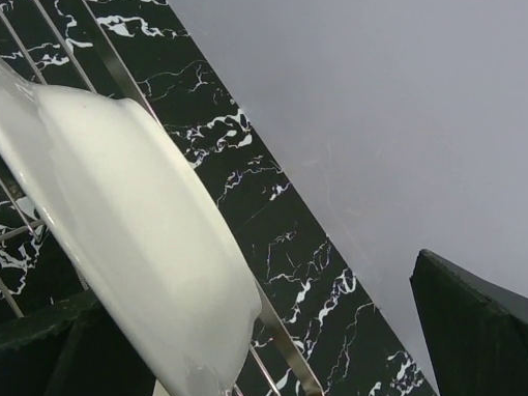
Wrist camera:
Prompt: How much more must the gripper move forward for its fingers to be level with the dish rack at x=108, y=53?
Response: 241 mm.

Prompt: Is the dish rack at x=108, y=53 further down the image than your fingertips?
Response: No.

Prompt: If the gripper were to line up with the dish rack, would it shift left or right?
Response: Left.

